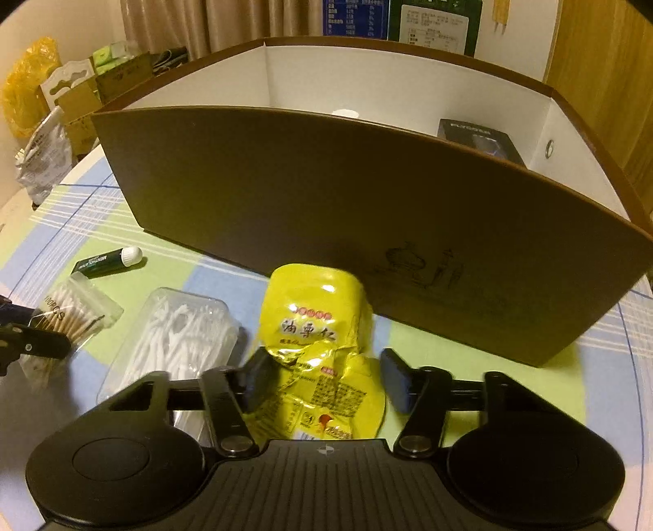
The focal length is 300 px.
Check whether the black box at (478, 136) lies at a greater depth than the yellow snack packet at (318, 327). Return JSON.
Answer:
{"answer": true}
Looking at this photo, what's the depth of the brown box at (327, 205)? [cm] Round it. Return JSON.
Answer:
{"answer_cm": 13}
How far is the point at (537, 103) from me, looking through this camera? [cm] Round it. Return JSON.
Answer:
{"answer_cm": 21}
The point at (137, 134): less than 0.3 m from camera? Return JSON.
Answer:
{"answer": true}
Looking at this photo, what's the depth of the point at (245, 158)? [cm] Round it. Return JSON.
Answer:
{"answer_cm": 13}
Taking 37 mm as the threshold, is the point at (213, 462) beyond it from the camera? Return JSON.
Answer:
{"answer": true}
